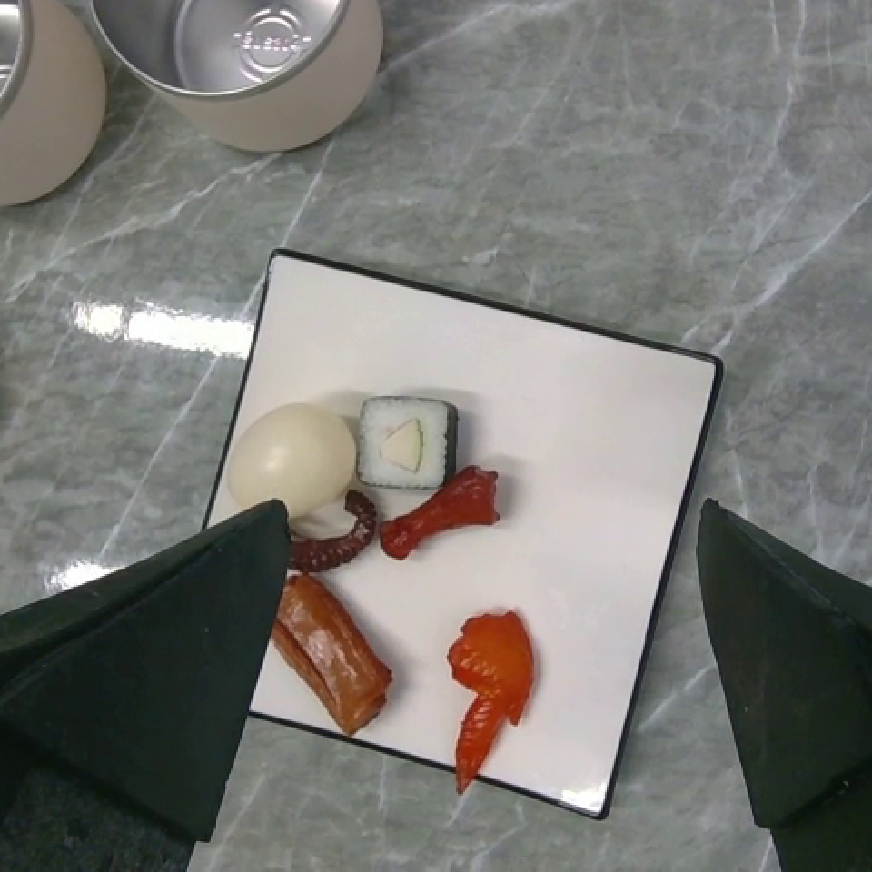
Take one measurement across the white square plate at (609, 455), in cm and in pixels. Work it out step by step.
True size ≈ 21.1 cm
Edges: (388, 748), (499, 306)
Size in the image = √((499 − 388)² + (748 − 306)²) = 456 px
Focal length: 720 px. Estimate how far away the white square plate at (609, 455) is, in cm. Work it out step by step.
Depth = focal length × true size ÷ size in the image = 720 × 21.1 ÷ 456 = 33.3 cm
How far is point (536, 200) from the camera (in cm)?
35.1
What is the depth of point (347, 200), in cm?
35.6
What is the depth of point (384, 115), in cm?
35.6
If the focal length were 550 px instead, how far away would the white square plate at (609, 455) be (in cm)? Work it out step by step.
Depth = focal length × true size ÷ size in the image = 550 × 21.1 ÷ 456 = 25.4 cm
